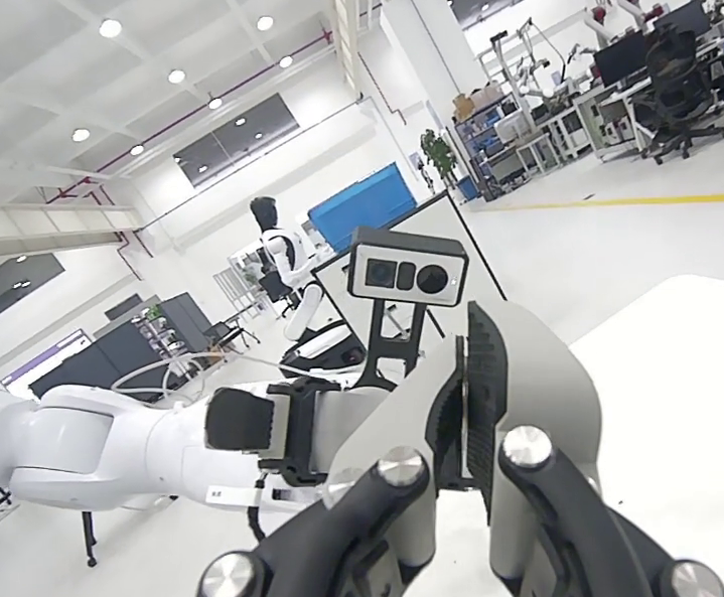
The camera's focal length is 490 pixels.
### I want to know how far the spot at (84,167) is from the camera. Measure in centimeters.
668.0 cm.

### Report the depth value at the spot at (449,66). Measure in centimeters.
It's 507.9 cm away.

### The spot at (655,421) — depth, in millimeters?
Maybe 412 mm.

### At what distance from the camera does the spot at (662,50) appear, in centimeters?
Roughly 338.1 cm from the viewpoint.

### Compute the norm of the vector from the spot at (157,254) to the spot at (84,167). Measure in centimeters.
Approximately 145.8 cm.

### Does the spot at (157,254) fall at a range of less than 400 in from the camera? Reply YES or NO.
YES

